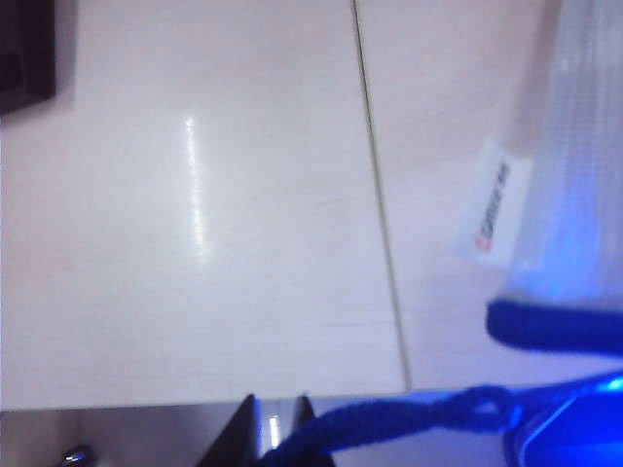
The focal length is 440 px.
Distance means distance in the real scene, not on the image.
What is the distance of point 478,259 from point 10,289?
0.921 ft

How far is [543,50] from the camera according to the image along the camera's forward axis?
0.186 m

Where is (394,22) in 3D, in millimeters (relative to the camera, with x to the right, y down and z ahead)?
(35, -100, 210)

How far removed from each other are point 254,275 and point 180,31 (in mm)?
147

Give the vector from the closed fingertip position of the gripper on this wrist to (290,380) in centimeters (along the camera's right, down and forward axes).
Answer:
(-0.5, 3.1, 11.5)

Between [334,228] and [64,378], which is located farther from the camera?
[64,378]

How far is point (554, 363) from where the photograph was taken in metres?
0.173

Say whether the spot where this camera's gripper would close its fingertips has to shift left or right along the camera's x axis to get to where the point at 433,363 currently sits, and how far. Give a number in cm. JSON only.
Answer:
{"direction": "right", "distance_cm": 5.8}

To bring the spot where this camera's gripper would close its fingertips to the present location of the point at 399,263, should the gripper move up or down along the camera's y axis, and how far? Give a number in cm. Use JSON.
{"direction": "up", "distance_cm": 2.5}

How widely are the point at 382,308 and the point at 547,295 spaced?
67mm

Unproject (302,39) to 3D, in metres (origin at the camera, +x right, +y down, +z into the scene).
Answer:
(-0.009, -0.099, 0.225)

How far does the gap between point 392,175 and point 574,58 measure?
3.40 inches

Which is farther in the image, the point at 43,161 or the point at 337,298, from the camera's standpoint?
the point at 43,161

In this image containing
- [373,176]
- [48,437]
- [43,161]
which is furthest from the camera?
[48,437]

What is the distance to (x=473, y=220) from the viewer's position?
0.620 ft

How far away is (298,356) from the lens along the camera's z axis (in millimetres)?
210

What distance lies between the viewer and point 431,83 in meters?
0.201

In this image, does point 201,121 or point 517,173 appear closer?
point 517,173

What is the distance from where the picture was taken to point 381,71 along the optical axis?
21.0 centimetres

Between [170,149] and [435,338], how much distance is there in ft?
0.562

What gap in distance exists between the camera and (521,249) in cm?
18.2

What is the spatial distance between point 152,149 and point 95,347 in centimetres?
11.7

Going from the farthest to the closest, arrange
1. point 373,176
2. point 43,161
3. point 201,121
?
point 43,161 → point 201,121 → point 373,176

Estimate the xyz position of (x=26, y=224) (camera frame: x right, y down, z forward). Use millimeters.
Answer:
(-185, -7, 281)

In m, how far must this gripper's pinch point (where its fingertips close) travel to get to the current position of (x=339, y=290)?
0.113

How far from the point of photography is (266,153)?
8.91 inches

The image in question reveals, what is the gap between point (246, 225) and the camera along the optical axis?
22.6 centimetres
